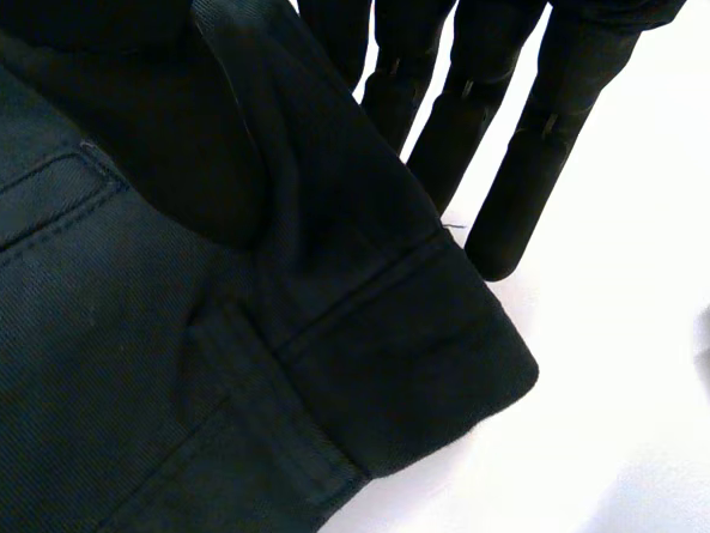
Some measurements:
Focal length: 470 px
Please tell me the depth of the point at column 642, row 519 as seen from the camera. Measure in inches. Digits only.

7.8

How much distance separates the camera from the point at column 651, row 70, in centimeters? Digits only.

33.4

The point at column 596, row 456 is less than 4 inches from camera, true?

no

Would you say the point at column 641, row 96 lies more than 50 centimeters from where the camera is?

no

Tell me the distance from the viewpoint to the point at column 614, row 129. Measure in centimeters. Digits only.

29.5

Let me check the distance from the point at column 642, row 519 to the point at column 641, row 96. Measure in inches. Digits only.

10.3

